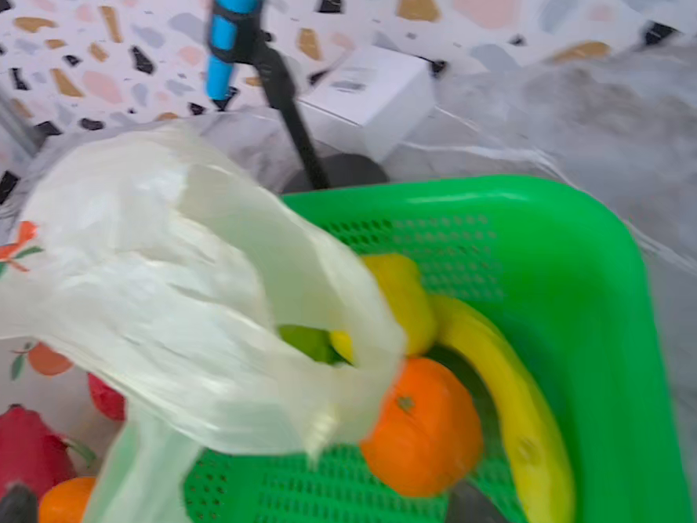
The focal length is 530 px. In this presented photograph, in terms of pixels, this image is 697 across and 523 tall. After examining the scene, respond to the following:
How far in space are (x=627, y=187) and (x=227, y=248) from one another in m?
0.338

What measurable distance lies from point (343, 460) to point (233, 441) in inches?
7.80

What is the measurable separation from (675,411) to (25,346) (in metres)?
0.440

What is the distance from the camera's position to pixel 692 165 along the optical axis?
0.425 metres

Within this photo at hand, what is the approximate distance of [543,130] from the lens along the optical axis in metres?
0.481

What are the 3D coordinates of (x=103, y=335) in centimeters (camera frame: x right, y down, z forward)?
(-9.4, 2.7, 19.0)

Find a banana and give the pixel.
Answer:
(517,420)

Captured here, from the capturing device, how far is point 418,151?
509 mm

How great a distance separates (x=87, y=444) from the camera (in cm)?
40.1

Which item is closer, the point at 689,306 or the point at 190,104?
the point at 689,306

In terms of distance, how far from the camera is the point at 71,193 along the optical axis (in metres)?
0.253

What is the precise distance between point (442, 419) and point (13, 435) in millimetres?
289

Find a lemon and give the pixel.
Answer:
[395,299]

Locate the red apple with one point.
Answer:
(105, 397)

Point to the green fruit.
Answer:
(301, 342)

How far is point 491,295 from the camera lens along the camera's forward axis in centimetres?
38.5

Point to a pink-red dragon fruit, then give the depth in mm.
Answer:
(3, 452), 334 mm

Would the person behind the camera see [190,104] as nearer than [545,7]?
No

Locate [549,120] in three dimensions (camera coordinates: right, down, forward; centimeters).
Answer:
(16.5, -11.5, 48.4)

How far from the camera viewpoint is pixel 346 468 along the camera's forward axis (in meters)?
0.359

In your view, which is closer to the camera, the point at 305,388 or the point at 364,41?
the point at 305,388

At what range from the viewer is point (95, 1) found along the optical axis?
1.861 ft
